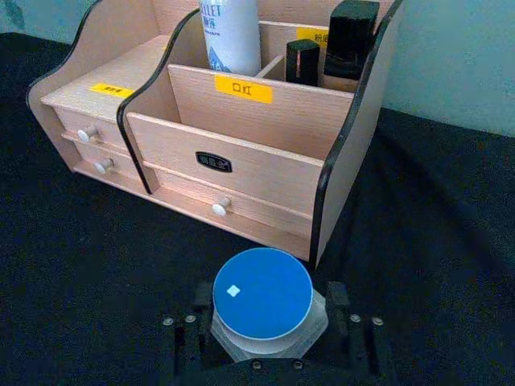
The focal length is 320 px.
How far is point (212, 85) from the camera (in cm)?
25.5
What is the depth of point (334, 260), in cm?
24.1
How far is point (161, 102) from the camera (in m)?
0.272
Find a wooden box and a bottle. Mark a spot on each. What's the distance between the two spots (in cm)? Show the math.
Wooden box: pixel (256, 156), depth ~ 20.4 cm
Bottle: pixel (229, 20), depth ~ 22.9 cm
Gap across the image ~ 10.4 cm
Depth gap = 22.9 - 20.4 = 2.5 cm
Total distance = sqrt(gap across the image**2 + depth gap**2) = sqrt(10.4**2 + 2.5**2) = 10.7 cm
